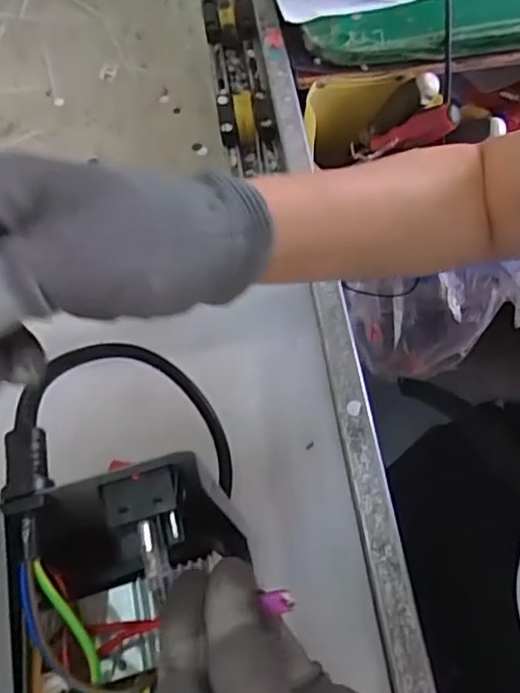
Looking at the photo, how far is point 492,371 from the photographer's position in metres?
1.31

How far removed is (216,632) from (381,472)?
221 millimetres

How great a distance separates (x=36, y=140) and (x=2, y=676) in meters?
0.59

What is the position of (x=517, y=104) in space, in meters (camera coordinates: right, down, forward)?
(0.397, -0.373, 0.895)

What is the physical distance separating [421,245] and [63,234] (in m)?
0.20

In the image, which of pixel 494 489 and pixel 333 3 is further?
pixel 333 3

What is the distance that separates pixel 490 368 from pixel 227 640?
1228 millimetres

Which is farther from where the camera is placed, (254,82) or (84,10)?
(84,10)

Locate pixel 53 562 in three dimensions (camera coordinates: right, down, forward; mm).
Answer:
(-89, 93, 282)

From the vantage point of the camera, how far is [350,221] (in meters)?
0.29

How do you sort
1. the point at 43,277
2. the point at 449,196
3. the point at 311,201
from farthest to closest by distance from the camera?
1. the point at 449,196
2. the point at 311,201
3. the point at 43,277

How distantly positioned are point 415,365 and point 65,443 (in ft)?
2.15

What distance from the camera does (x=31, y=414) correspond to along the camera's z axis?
25.6cm

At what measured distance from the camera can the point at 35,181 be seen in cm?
20.7

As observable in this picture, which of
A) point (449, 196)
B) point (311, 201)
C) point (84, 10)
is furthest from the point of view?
point (84, 10)

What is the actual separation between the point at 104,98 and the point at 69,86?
0.04m

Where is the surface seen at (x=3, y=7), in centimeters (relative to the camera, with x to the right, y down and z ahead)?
(-31.3, -42.0, 76.9)

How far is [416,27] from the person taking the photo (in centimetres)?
55.7

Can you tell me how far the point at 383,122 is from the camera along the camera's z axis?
613mm

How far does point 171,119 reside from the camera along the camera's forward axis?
0.67 m

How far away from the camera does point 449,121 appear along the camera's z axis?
548 mm

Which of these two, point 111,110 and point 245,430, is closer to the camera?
point 245,430

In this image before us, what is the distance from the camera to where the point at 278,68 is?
565mm
